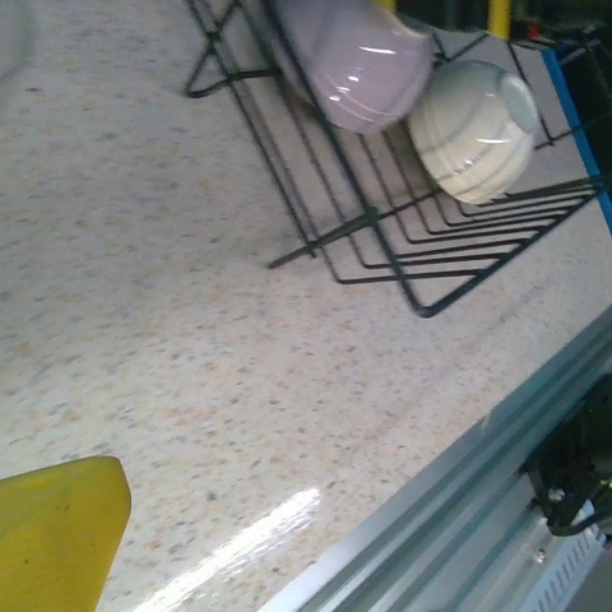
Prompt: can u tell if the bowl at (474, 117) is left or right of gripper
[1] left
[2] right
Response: 2

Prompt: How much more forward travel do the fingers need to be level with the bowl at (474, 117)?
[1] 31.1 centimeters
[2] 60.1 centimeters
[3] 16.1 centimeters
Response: 1

